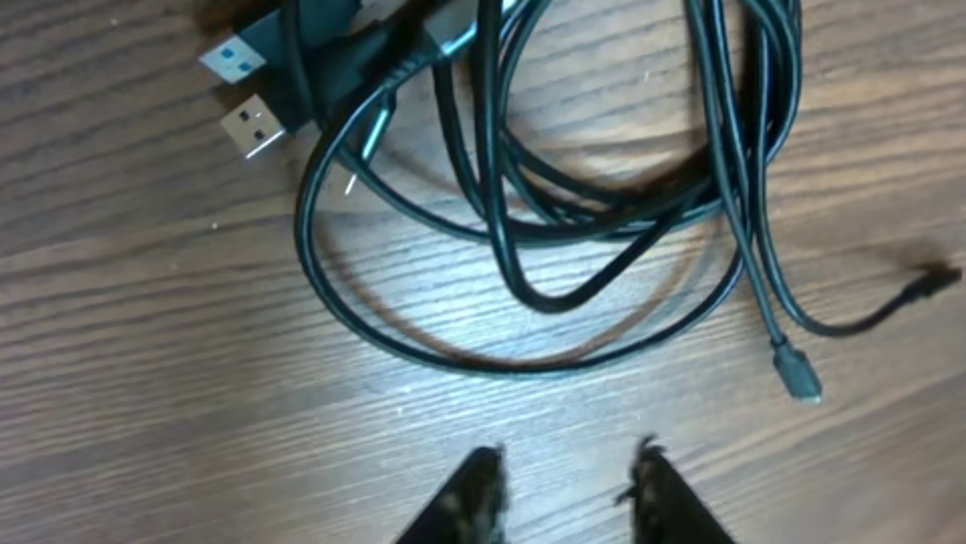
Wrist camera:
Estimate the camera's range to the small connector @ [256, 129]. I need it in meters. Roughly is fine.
0.17m.
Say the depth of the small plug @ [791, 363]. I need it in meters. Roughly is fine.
0.27m.
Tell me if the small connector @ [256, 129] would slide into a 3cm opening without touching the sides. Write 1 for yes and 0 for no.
1
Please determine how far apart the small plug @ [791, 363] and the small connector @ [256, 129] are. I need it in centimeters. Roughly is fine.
21cm.
